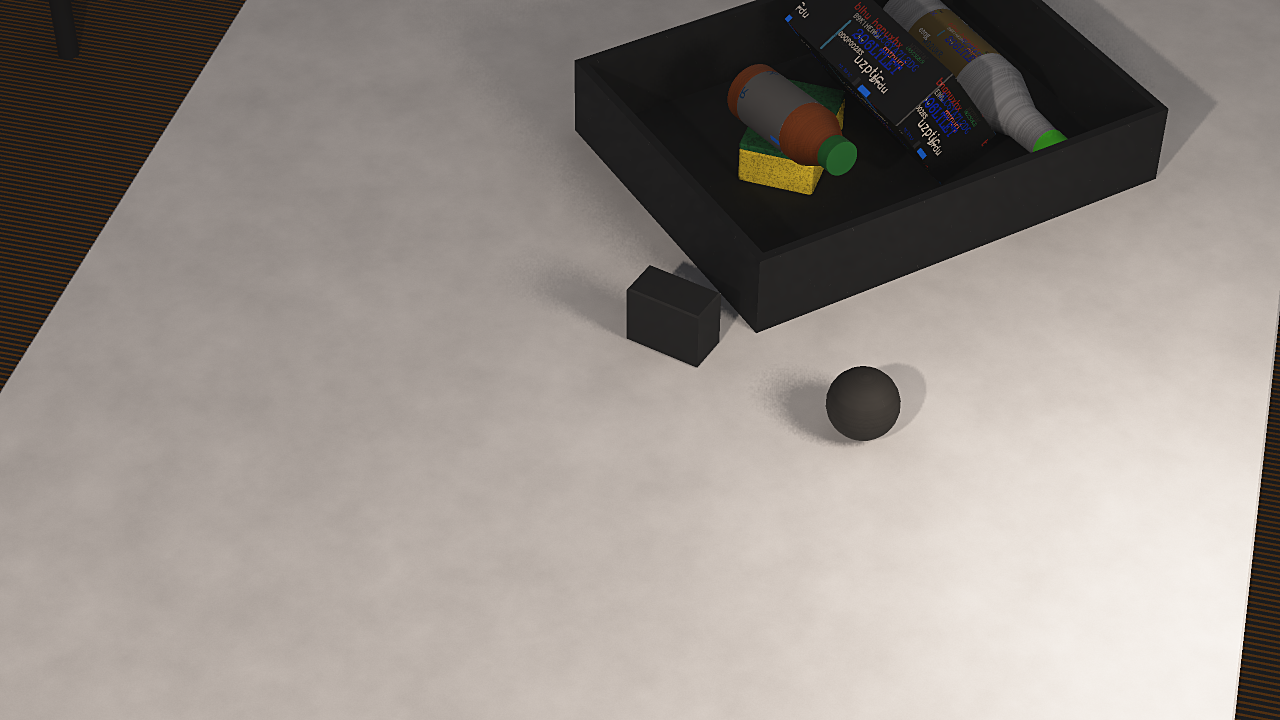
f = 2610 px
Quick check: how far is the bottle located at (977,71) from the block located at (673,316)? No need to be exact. 0.4 m
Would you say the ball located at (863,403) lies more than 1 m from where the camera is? yes
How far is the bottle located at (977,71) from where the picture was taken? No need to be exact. 2.2 m
